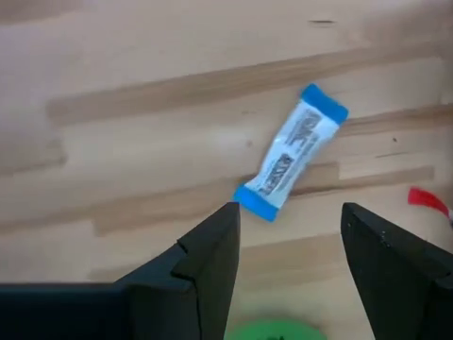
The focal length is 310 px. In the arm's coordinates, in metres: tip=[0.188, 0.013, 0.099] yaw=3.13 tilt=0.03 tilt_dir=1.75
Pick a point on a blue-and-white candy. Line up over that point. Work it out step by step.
Blue-and-white candy: pixel (291, 162)
Going straight down, the gripper lands at: (285, 138)
Error right in the picture ≈ 0.004 m
Error up in the picture ≈ -0.016 m
Picture right, in the arm's axes = (cos(yaw), sin(yaw)) = (cos(3.13), sin(3.13)) = (-1.000, 0.012)
Picture up, in the arm's axes = (-sin(yaw), cos(yaw)) = (-0.012, -1.000)
Move = error right × picture right + error up × picture up = 0.004 × (-1.000, 0.012) + (-0.016) × (-0.012, -1.000) = (-0.004, 0.016) m
New position = tip + move = (0.188, 0.013) + (-0.004, 0.016) = (0.184, 0.029) m
Length of the move = √((-0.004)² + 0.016²) = 0.016 m
Lined up before moving (within 0.02 m)? 0.016 < 0.02, so yes
